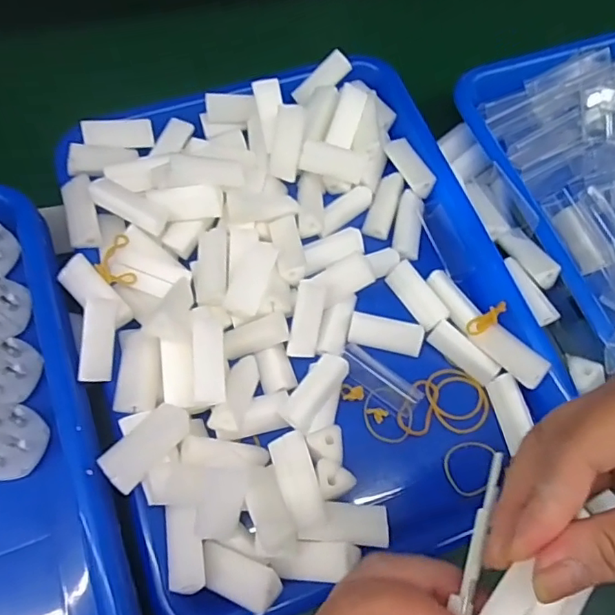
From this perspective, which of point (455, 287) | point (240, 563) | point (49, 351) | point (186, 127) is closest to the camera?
point (240, 563)

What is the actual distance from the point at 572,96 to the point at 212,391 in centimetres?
32.7

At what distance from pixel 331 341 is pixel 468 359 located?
8.5 cm

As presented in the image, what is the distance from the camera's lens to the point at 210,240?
33.3cm

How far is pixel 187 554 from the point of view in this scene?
263 millimetres

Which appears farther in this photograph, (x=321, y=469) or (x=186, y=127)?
(x=186, y=127)

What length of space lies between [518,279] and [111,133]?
0.28 m

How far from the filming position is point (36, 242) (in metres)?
0.32

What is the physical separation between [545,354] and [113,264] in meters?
0.26

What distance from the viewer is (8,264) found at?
1.070 ft

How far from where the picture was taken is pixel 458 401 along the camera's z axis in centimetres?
32.5

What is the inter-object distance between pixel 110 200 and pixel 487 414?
261 millimetres

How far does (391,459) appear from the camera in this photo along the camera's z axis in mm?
309

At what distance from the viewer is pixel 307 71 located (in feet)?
1.32

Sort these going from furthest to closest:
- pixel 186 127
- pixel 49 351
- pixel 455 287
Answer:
1. pixel 186 127
2. pixel 455 287
3. pixel 49 351

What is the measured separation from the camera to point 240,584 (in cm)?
25.9

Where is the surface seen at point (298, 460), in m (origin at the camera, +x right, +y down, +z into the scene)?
(-0.005, 0.077, 0.270)

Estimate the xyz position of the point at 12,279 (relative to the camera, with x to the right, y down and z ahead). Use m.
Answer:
(-0.178, -0.017, 0.324)

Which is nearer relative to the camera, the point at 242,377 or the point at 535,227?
the point at 242,377

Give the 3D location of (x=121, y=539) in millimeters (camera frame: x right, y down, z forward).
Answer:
(-92, 115, 263)

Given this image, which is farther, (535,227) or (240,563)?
(535,227)

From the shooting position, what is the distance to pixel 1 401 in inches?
11.25
